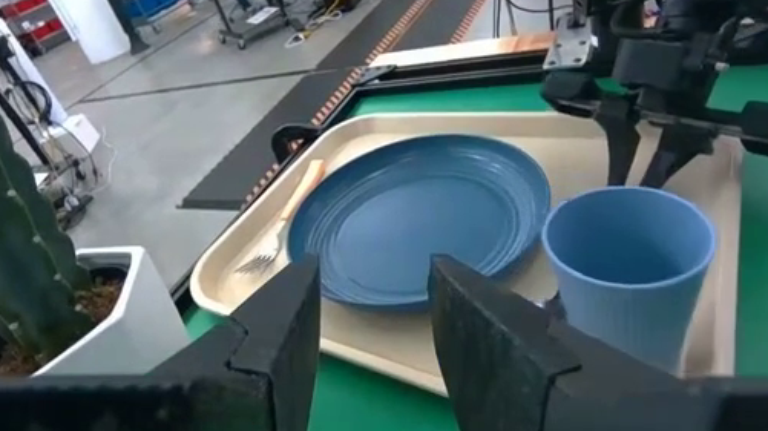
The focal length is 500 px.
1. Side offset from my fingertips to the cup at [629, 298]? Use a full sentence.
Laterally, the cup at [629, 298] lies away from the gripper tips by 0.147 metres right.
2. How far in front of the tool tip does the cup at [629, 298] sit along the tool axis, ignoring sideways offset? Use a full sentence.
Along the tool axis, the cup at [629, 298] sits beyond the tool tip by 0.127 metres.
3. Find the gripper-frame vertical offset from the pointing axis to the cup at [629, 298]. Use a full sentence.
In the wrist camera image, the vertical offset of the cup at [629, 298] from the gripper's pointing line is 0.088 metres down.
